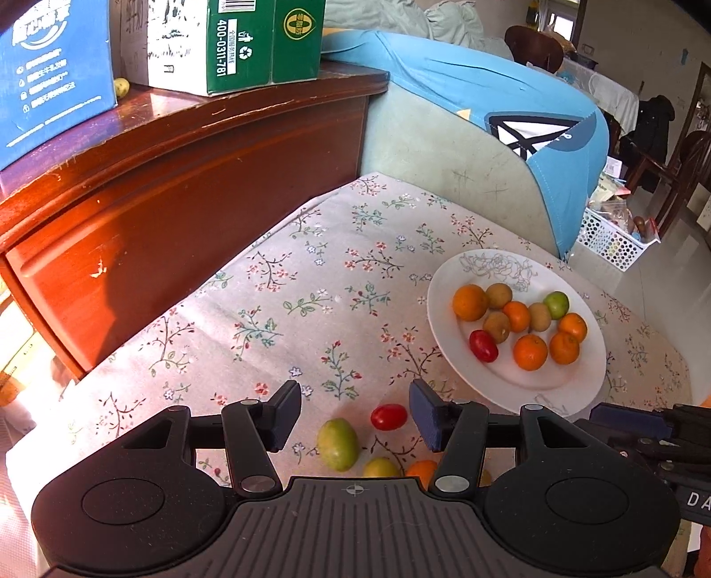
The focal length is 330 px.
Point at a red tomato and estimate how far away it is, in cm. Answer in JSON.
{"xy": [389, 417], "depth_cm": 22.3}
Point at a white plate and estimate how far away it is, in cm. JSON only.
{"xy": [533, 378], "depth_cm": 26.1}
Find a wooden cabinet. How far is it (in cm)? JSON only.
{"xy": [177, 200], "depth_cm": 23.7}
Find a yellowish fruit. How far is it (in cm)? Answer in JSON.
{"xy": [380, 466], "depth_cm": 19.4}
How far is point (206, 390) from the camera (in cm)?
23.2
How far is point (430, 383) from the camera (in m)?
0.260
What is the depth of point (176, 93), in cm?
22.0
